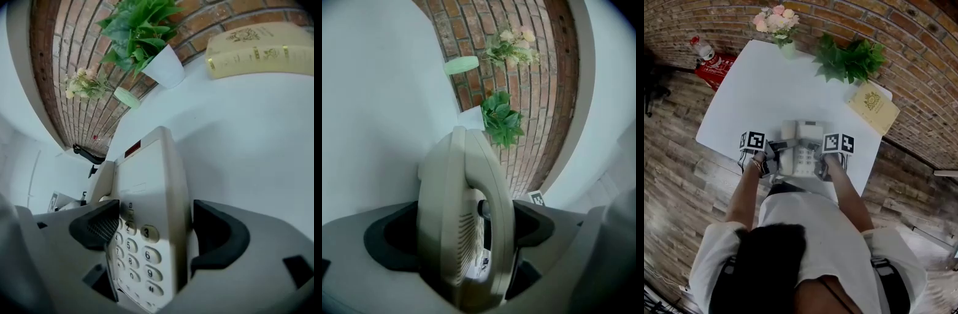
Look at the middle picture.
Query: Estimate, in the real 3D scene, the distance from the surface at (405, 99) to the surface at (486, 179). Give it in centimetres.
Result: roughly 14.2 cm
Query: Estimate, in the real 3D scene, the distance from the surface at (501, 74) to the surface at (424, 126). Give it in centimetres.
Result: roughly 42.3 cm
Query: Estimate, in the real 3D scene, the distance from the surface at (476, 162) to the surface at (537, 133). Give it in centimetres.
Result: roughly 62.8 cm
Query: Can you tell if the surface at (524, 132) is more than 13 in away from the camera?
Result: Yes
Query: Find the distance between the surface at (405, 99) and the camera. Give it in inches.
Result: Roughly 3.4 in.
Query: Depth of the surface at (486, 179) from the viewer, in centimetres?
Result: That's 8.1 cm.
